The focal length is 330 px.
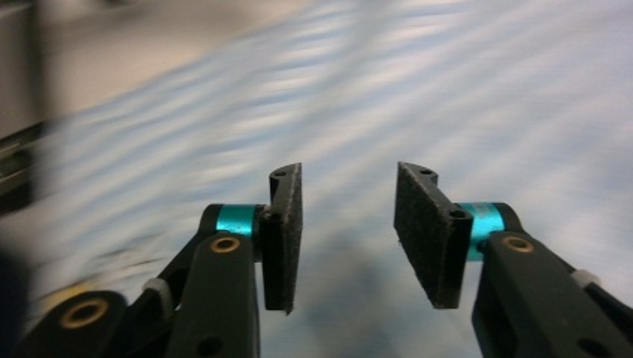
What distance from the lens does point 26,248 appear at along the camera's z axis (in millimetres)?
158

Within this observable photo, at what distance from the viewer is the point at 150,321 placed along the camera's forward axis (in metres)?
0.060

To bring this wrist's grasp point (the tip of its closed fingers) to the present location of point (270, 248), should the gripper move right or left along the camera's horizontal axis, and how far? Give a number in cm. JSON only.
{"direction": "left", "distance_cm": 1.9}

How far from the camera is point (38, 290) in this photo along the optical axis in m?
0.145

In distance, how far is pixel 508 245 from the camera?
0.063m

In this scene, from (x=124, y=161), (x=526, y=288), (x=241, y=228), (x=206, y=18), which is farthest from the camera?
(x=206, y=18)

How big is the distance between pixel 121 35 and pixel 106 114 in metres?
0.097

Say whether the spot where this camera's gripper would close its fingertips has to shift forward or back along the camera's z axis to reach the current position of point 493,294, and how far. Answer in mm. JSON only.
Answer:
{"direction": "back", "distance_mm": 48}

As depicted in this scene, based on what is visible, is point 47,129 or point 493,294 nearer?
point 493,294

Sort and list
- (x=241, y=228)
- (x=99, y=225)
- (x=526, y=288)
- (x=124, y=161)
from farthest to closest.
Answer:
1. (x=124, y=161)
2. (x=99, y=225)
3. (x=241, y=228)
4. (x=526, y=288)

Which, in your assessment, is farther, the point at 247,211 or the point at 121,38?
the point at 121,38

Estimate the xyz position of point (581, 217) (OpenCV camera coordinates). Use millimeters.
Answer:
(108, 16, 131)

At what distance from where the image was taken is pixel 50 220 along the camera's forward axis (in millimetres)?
166

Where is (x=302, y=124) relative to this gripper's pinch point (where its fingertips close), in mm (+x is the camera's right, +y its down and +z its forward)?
(-16, -36, 65)

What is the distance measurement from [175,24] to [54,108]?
106 mm

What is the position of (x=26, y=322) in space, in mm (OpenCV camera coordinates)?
(-124, 62, 138)

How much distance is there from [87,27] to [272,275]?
30.5cm

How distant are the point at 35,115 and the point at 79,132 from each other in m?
0.047

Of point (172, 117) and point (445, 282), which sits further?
point (172, 117)

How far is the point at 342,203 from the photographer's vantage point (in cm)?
15.1

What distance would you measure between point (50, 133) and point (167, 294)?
0.668 feet

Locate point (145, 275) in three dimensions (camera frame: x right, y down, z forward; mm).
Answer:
(-74, 42, 139)

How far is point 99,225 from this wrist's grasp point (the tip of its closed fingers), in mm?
126

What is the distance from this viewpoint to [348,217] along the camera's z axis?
147 mm

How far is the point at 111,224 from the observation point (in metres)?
0.158

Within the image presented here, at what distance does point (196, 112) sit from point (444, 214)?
0.166 meters

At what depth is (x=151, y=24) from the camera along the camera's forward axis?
0.260 m
